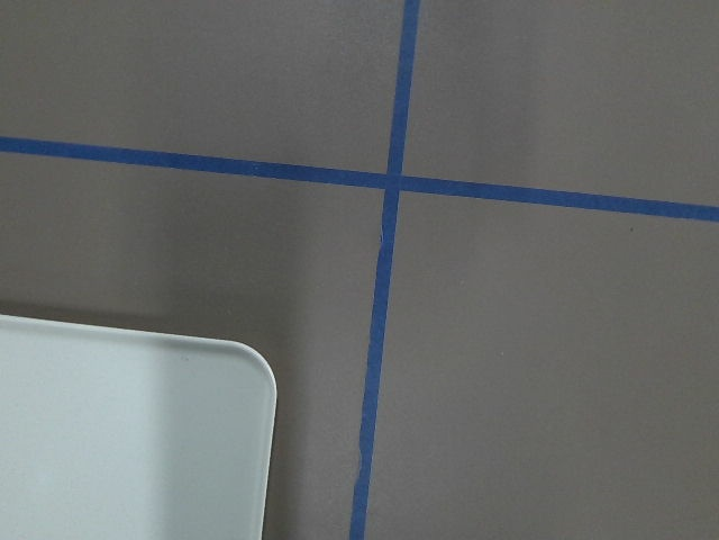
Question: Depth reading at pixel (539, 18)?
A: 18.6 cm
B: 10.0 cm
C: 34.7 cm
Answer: C: 34.7 cm

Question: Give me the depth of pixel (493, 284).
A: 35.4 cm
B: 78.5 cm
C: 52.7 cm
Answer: A: 35.4 cm

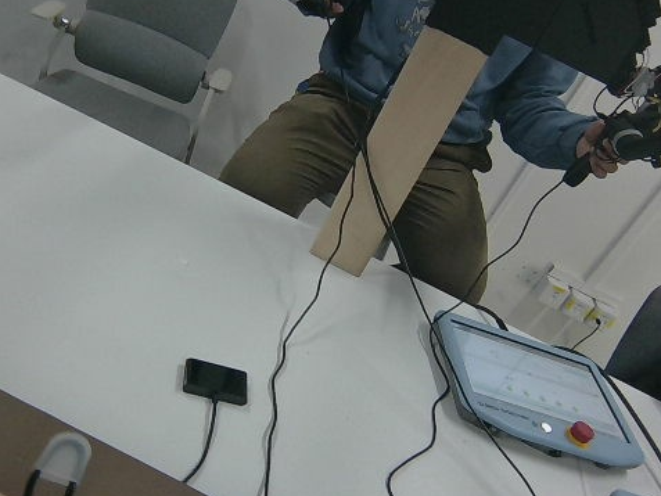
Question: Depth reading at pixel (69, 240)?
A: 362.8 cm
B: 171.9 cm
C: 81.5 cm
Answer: C: 81.5 cm

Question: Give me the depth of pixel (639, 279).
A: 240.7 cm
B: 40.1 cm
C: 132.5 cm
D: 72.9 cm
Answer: A: 240.7 cm

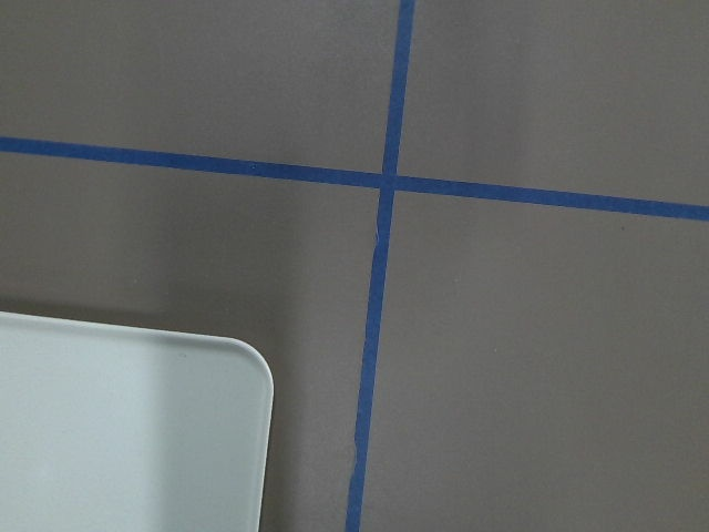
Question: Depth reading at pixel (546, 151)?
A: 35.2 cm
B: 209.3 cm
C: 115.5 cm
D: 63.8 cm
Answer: A: 35.2 cm

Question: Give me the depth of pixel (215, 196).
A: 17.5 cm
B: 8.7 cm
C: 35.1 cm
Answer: C: 35.1 cm

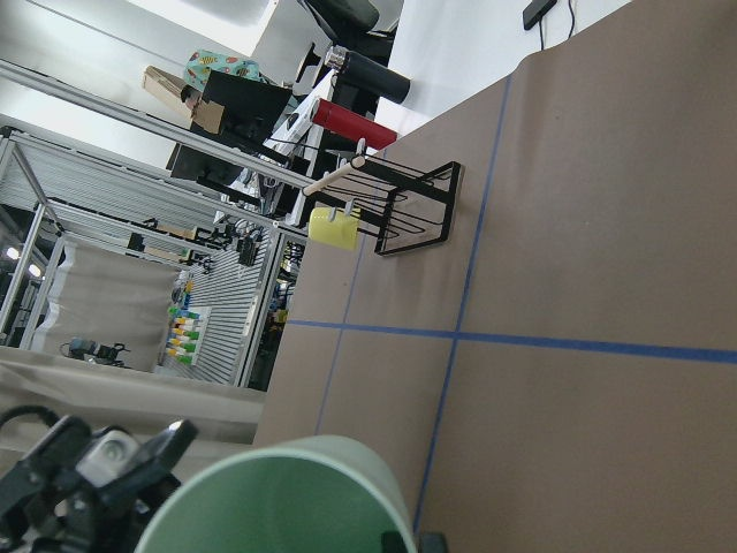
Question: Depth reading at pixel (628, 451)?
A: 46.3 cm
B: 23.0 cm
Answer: A: 46.3 cm

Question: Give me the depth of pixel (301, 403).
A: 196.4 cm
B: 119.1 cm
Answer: B: 119.1 cm

